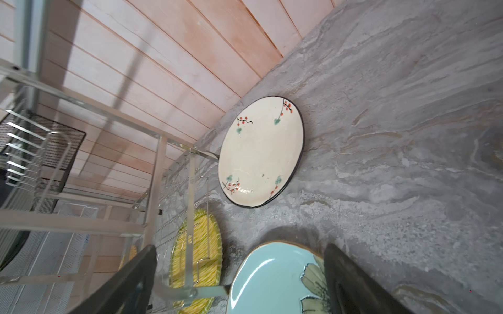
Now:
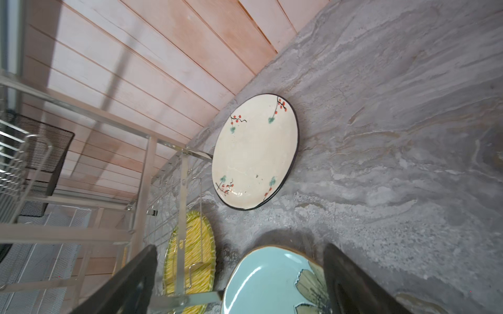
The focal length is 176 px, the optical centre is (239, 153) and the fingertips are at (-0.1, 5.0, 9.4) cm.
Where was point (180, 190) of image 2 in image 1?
[188, 188]
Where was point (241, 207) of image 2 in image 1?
[247, 205]
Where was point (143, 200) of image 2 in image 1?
[155, 195]
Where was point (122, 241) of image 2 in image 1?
[136, 233]
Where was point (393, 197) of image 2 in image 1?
[395, 194]
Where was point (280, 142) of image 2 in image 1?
[286, 142]
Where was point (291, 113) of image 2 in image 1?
[297, 115]
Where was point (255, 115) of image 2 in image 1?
[261, 117]
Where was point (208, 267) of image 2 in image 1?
[214, 263]
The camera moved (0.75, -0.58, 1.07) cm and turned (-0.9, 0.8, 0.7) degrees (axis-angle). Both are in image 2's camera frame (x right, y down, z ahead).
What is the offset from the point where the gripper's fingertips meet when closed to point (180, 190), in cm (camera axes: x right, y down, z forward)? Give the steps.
Same point in image 1: (188, 188)
Lens distortion: small
Corrected for the turn = (188, 188) rotated by (0.9, -0.8, -0.7) degrees = (186, 186)
Shift in x = 186 - 180 = 6 px, too small to triangulate
Depth ~ 31.0 cm
Right of the camera ~ -10.2 cm
Down from the camera ~ 6.0 cm
From the fingertips = (right, down, depth) - fingertips = (-10.2, 6.0, 31.0) - (-0.1, 5.0, 9.4) = (-10.1, 1.0, 21.6) cm
If I closed now, would that point be between the fingertips? no
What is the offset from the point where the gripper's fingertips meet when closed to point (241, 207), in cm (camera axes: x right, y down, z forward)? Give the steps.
Same point in image 1: (247, 205)
Lens distortion: small
Corrected for the turn = (247, 205) rotated by (0.9, -0.8, -0.7) degrees = (245, 202)
Shift in y = 202 - 207 = -5 px, too small to triangulate
Depth ~ 28.3 cm
Right of the camera ~ 0.4 cm
Down from the camera ~ 8.1 cm
From the fingertips = (right, down, depth) - fingertips = (0.4, 8.1, 28.3) - (-0.1, 5.0, 9.4) = (0.5, 3.1, 18.9) cm
If I closed now, would that point be between the fingertips? no
